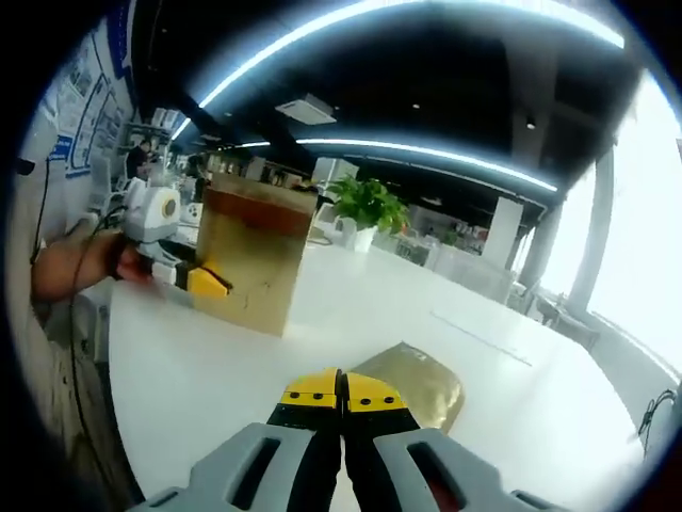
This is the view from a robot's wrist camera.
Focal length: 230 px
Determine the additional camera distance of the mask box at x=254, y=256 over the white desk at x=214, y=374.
6.3 centimeters
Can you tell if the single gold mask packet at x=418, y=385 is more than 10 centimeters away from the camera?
Yep
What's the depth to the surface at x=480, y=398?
22.8 centimeters
